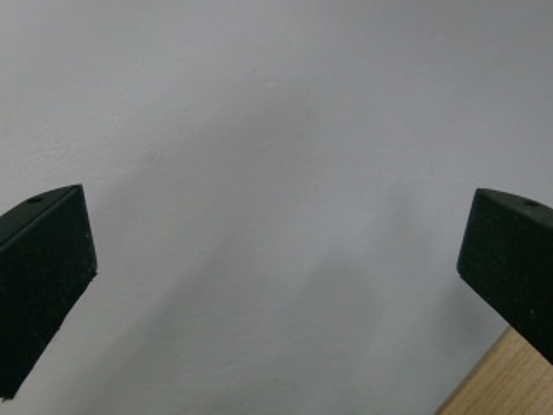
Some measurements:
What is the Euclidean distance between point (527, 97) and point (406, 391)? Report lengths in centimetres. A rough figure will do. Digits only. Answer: 12
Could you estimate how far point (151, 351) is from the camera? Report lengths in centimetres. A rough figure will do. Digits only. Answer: 12
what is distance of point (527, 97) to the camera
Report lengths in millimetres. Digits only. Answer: 153
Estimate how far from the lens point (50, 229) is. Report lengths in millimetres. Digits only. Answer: 72
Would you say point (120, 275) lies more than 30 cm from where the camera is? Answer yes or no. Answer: no
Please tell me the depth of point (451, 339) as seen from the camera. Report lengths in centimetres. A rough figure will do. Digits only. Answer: 12
